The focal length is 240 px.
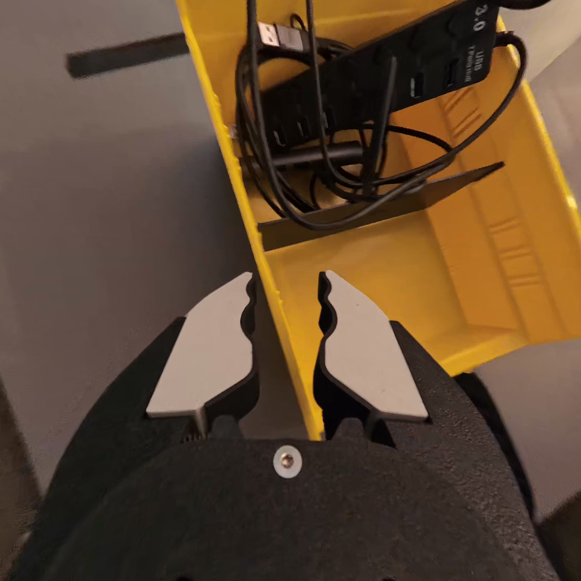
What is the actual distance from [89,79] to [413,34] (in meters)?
0.280

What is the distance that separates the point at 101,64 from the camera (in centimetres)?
23.2

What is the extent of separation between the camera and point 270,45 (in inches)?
6.25

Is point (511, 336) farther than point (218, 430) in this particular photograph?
Yes

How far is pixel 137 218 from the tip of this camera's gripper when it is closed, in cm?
16.9

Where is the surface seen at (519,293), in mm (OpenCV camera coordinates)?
(188, 3, 200)

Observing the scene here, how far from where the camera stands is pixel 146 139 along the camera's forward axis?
0.231 m

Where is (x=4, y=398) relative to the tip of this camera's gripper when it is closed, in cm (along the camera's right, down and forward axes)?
(-23.0, 9.6, 5.2)

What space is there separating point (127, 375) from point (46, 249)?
222mm

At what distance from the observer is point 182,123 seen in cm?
23.7

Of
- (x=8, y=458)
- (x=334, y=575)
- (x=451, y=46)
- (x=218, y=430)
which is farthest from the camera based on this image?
(x=8, y=458)

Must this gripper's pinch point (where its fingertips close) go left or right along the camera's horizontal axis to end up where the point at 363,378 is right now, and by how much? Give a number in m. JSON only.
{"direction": "right", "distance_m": 0.022}

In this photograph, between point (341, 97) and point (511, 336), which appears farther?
point (511, 336)

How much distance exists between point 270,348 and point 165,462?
0.180 m

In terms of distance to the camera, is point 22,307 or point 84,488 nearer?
point 84,488

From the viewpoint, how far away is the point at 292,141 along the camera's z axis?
0.209 metres

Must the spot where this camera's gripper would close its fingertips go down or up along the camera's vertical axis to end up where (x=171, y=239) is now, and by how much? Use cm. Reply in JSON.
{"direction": "up", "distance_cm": 3.8}

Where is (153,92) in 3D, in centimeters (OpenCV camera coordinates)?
(-13.3, -19.2, 23.6)

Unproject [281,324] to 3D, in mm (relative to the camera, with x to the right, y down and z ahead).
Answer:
(-5, 19, 137)

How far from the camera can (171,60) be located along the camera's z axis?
9.53 inches

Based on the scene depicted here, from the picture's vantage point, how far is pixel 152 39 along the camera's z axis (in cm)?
24.2

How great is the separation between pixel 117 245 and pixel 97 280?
0.113ft

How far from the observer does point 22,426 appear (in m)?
0.194

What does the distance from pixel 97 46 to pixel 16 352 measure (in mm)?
289

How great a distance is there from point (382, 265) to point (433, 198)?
0.242 ft

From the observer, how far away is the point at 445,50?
16.5cm

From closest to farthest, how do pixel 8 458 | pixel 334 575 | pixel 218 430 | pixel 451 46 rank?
1. pixel 334 575
2. pixel 218 430
3. pixel 451 46
4. pixel 8 458
